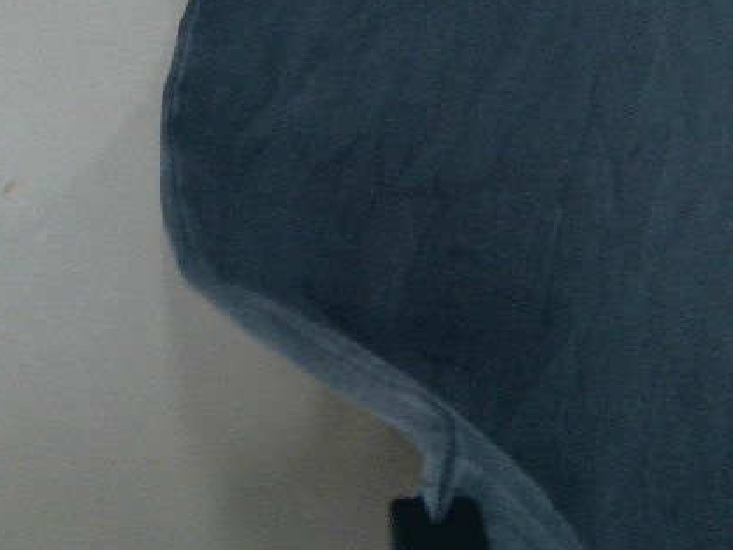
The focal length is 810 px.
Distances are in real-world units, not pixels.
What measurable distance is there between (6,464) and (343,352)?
11.7 centimetres

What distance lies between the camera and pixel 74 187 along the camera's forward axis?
10.00 inches

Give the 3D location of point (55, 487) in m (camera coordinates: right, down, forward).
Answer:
(-0.097, 0.066, 0.257)

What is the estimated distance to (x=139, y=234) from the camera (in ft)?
0.84

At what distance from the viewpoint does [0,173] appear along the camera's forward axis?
25.0 centimetres

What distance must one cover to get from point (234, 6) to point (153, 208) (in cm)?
7.0

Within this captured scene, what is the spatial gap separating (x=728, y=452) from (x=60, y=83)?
23.6cm

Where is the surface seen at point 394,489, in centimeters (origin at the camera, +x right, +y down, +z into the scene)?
(0.9, 6.9, 26.3)

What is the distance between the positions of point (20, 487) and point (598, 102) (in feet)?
0.73

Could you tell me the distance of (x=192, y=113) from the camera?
0.826 ft

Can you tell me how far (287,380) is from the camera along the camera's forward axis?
263mm

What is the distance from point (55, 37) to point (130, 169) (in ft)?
0.15

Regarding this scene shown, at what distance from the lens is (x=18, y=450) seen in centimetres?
25.5

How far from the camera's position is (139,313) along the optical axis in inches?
10.18

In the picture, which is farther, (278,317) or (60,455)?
(60,455)

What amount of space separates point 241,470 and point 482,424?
0.259ft

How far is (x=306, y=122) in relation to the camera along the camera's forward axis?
253 millimetres

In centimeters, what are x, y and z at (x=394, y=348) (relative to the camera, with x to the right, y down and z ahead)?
(0.8, 2.2, 24.2)

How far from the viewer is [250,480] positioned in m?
0.26

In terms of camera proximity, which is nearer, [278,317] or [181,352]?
[278,317]

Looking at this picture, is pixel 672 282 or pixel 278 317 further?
pixel 672 282
